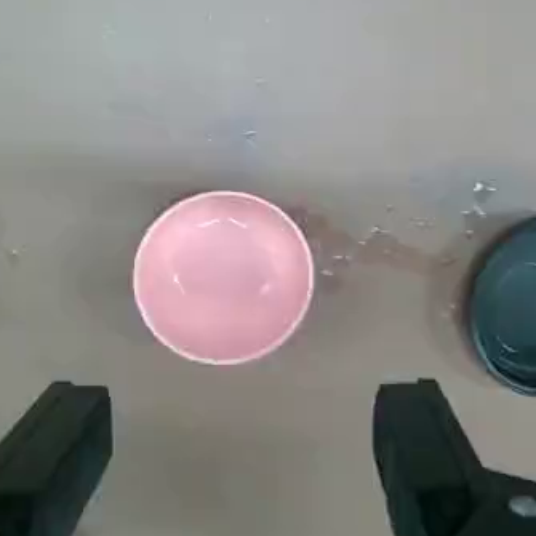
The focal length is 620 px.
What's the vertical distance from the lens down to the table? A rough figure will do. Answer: ~51 centimetres
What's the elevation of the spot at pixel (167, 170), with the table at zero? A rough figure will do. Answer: ~0 centimetres
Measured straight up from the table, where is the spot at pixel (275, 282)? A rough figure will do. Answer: ~2 centimetres
